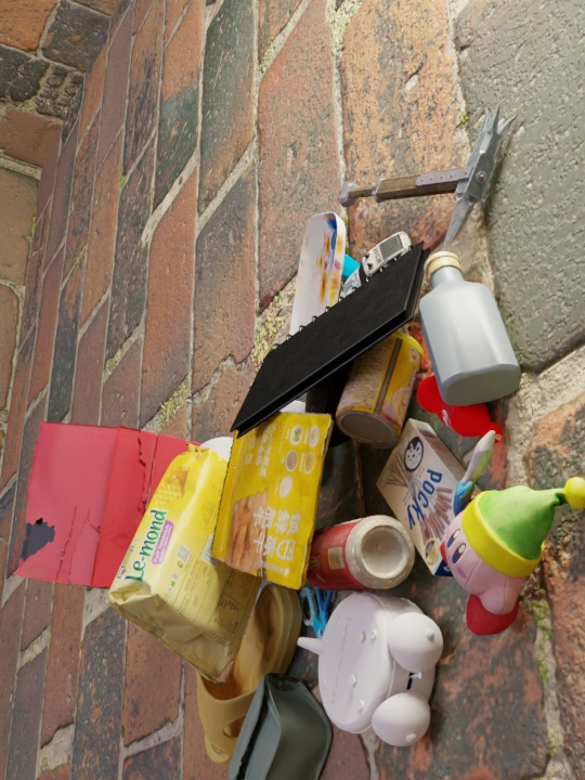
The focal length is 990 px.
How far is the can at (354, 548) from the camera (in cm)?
96.6
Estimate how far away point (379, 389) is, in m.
0.96
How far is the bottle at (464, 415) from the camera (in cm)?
90.4
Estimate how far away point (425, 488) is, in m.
0.92
